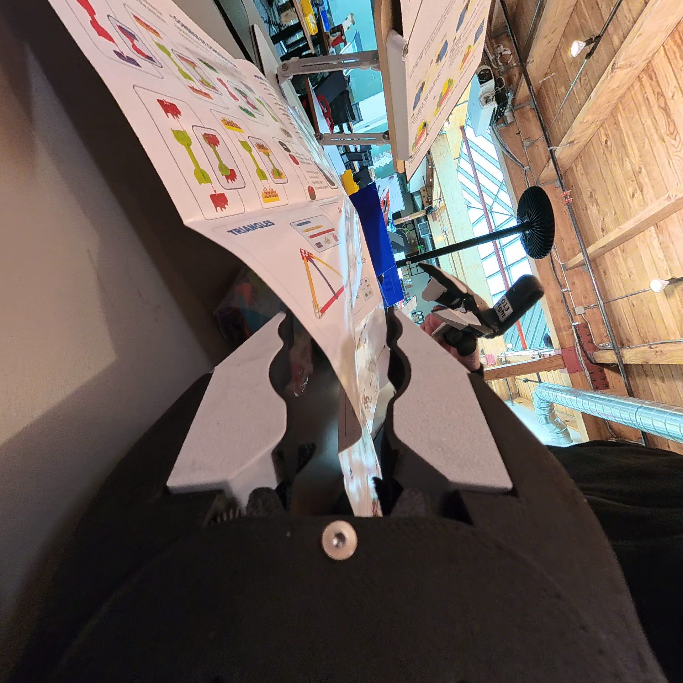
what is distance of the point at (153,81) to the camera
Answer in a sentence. It's 0.4 feet away.
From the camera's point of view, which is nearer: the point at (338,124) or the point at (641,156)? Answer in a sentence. Pretty sure it's the point at (641,156).
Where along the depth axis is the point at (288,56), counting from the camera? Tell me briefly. Roughly 12.5 feet from the viewpoint.
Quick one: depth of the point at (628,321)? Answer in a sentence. I'd estimate 10.9 feet.
